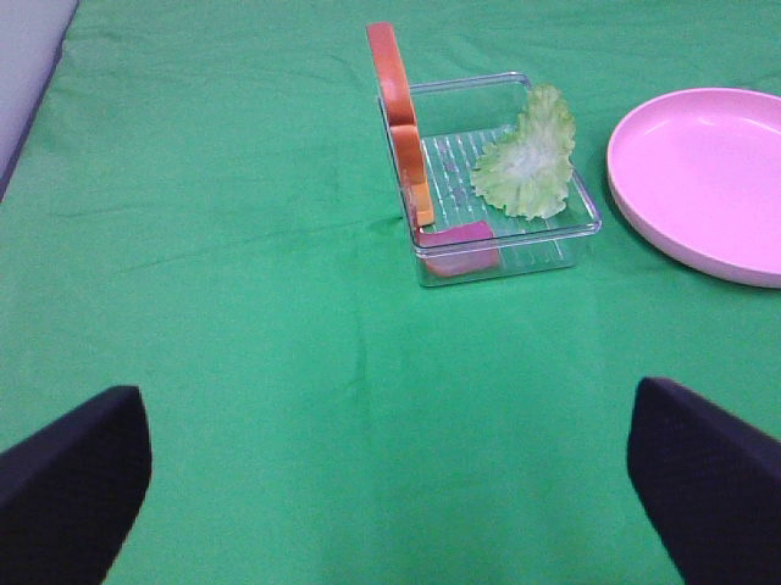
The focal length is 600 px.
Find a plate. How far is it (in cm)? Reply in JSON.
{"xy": [696, 152], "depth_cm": 51.6}
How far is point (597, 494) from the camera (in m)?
0.348
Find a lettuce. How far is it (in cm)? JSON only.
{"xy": [521, 173], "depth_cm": 50.2}
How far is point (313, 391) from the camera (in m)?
0.396
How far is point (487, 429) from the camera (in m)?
0.376
